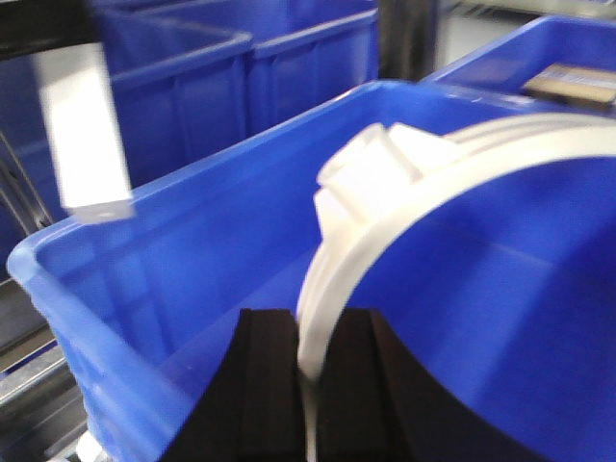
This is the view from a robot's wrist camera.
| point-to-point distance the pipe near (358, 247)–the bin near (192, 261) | 30.3 cm. |
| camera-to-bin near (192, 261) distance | 38.3 cm. |
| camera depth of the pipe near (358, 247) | 10.0 cm. |
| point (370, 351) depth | 9.6 cm. |
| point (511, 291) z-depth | 46.3 cm. |
